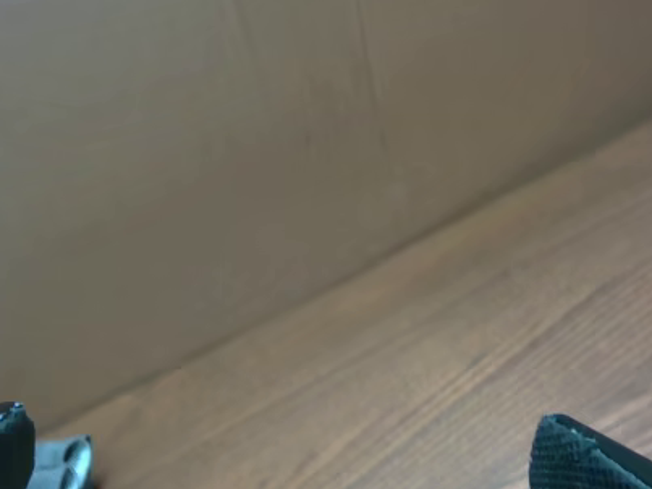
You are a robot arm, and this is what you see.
Depth-wise, the spot at pixel (212, 115) or the spot at pixel (474, 242): which comes first?
Options: the spot at pixel (474, 242) | the spot at pixel (212, 115)
Answer: the spot at pixel (212, 115)
Depth-wise, which is further back, the spot at pixel (274, 267) or the spot at pixel (646, 51)?
Options: the spot at pixel (274, 267) | the spot at pixel (646, 51)
Answer: the spot at pixel (646, 51)
depth from camera for the spot at pixel (47, 259)
Options: 30 centimeters | 55 centimeters | 102 centimeters | 16 centimeters
Answer: 55 centimeters
From the camera, how far is the spot at pixel (36, 159)?
Options: 206 centimeters | 81 centimeters | 51 centimeters | 130 centimeters
Answer: 51 centimeters
